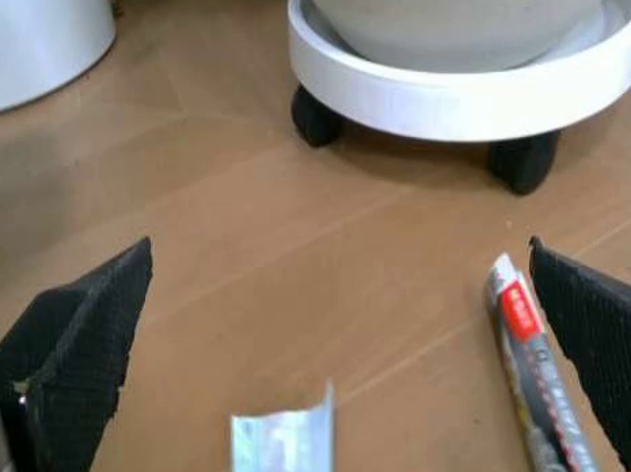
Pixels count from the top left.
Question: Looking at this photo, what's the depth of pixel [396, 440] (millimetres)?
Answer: Estimated at 314 millimetres.

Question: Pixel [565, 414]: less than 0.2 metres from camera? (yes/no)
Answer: no

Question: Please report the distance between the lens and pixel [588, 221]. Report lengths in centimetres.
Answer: Close to 43.1 centimetres.

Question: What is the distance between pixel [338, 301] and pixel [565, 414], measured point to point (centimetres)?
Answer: Just about 18.3 centimetres.

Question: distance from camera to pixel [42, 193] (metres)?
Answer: Close to 0.540 metres.

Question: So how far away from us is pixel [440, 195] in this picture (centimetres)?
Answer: Close to 47.0 centimetres.

